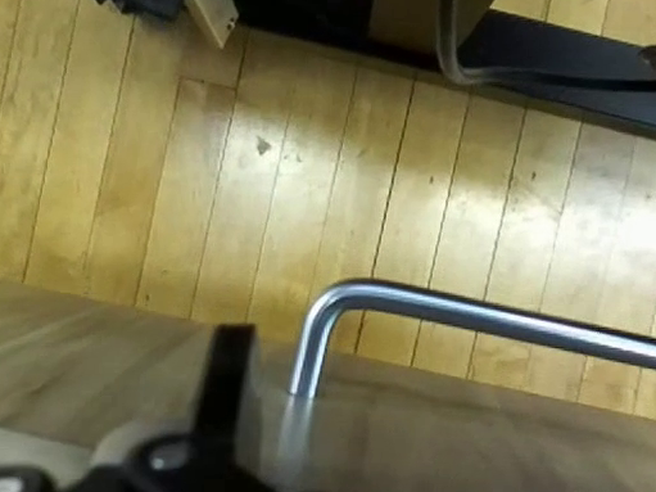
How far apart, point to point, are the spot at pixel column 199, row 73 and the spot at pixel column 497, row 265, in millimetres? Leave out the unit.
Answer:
332
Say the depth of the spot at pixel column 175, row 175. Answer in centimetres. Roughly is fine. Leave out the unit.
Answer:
87
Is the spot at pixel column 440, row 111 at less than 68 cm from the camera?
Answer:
no
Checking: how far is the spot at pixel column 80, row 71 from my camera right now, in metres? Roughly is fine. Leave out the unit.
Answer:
0.85
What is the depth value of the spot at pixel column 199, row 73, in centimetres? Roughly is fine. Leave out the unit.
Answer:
86
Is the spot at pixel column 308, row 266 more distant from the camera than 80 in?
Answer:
no
